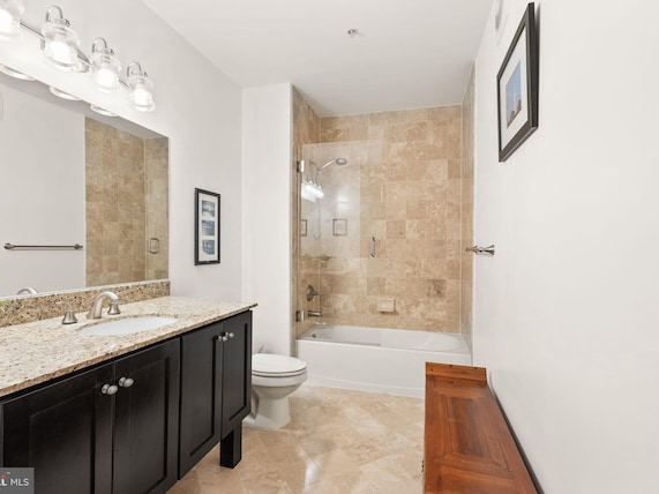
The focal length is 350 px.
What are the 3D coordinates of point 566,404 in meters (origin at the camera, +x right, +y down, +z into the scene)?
(0.58, 0.39, 0.88)

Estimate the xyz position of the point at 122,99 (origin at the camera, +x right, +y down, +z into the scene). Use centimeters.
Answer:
(-115, -82, 192)

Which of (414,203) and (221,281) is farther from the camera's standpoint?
(414,203)

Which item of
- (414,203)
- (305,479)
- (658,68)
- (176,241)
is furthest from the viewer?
(414,203)

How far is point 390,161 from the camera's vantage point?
370cm

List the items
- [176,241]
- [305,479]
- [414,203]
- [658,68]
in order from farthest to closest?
1. [414,203]
2. [176,241]
3. [305,479]
4. [658,68]

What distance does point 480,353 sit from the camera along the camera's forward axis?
2304 millimetres

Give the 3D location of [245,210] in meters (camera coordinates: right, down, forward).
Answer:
(-0.77, -0.33, 3.17)

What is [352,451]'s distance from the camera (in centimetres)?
210

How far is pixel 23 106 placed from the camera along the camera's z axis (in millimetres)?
1464

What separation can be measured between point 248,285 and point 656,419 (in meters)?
2.91

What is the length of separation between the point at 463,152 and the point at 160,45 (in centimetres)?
268

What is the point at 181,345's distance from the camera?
4.82ft

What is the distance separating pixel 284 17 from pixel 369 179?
66.5 inches

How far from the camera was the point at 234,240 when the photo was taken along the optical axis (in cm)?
306

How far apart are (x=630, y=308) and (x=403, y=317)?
311 centimetres

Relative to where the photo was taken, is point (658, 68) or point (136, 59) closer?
point (658, 68)

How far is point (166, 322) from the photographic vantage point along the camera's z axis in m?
1.69

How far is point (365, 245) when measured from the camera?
356 cm

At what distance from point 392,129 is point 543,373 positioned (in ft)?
10.2

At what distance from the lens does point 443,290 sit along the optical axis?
3.56 meters

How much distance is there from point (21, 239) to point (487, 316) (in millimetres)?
2328

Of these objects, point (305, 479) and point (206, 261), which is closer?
point (305, 479)
